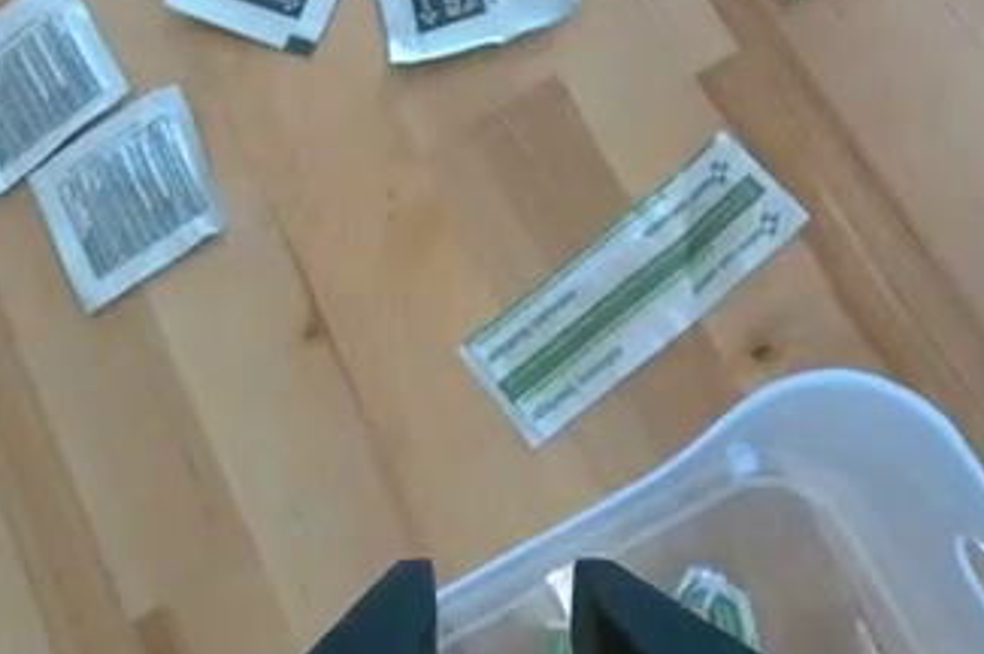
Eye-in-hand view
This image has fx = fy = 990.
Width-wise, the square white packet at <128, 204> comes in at 5 cm.
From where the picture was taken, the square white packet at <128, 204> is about 29 cm away.
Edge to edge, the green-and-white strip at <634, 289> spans 3 cm.
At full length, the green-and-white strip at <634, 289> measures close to 9 cm.
